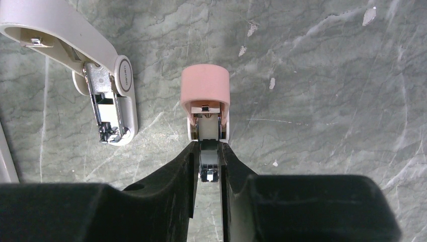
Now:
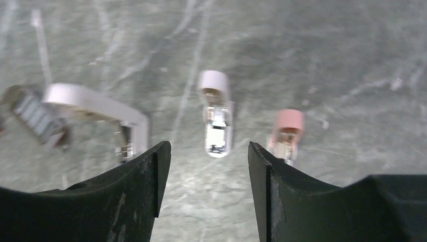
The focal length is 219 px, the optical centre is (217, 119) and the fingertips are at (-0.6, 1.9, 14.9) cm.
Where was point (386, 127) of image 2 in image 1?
[352, 81]
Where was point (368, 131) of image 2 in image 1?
[329, 89]
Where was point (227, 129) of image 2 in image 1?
[126, 102]
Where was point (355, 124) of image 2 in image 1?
[313, 80]
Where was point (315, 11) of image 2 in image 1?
out of view
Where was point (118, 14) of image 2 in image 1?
out of view
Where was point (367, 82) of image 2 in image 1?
[330, 14]
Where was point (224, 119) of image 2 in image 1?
[112, 88]
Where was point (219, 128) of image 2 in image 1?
[108, 102]
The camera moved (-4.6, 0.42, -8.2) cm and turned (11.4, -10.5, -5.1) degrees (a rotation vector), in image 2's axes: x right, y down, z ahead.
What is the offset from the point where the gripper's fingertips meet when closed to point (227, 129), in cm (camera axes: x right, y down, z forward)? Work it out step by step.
Match in image 1: (126, 102)
Lens distortion: small
Corrected for the turn = (126, 102) rotated by (-11.4, 10.5, 5.1) degrees = (170, 140)
Shift in x = 170 - 227 = -57 px
Pixels from centre = 170 - 217 = -47 px
Depth = (focal length × move right - pixels from centre × move ahead) / shift = (219 × (-4.6) - (-47) × (-8.2)) / (-57) = (-1007.4 - 385.4) / (-57) = -1392.8 / (-57) = 24.4 cm
Right of the camera = (x - centre x) × depth / focal length = (227 - 217) × 24.4 / 219 = 1.1 cm
Down from the camera = (y - centre y) × depth / focal length = (129 - 119) × 24.4 / 219 = 1.1 cm
From the fingertips = (right, down, depth) - fingertips = (1.1, 1.1, 24.4) - (-0.6, 1.9, 14.9) = (1.7, -0.8, 9.5) cm
Between the fingers? no
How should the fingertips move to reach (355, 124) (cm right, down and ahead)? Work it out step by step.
Match in image 1: (313, 80)
Lens distortion: small, but the shift is too small to rely on once the turn is undone
Depth ≈ 22.7 cm
Right of the camera ≈ 14.5 cm
Down from the camera ≈ 0.5 cm
From the fingertips = (right, down, depth) - fingertips = (14.5, 0.5, 22.7) - (-0.6, 1.9, 14.9) = (15.1, -1.4, 7.8) cm
Between the fingers? no
